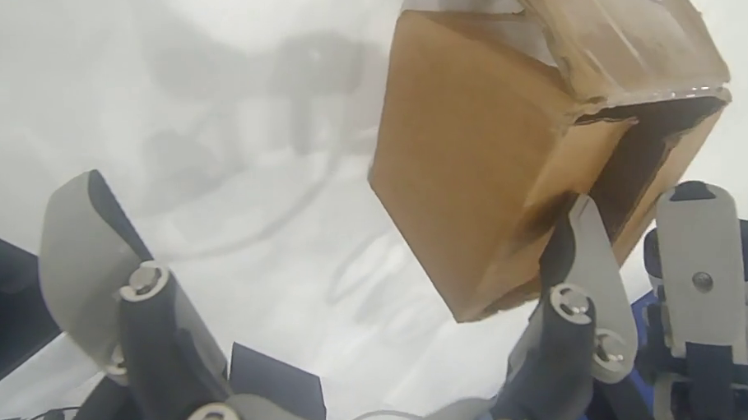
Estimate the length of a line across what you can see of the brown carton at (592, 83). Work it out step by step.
Actual size ≈ 10.6 cm
Opposite edges: (392, 44), (721, 109)
Apparent size = √((721 − 392)² + (109 − 44)²) = 335 px
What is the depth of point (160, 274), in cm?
8.5
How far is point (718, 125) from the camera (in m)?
0.305
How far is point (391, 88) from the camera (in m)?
0.156
